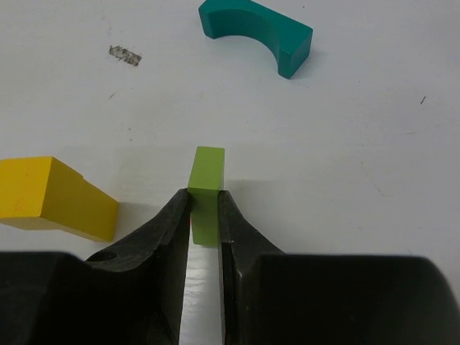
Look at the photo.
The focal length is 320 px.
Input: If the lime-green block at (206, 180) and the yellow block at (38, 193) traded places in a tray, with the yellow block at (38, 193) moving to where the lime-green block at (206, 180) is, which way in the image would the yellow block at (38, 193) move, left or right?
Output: Right.
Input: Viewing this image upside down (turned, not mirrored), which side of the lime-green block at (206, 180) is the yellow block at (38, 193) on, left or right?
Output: Right.
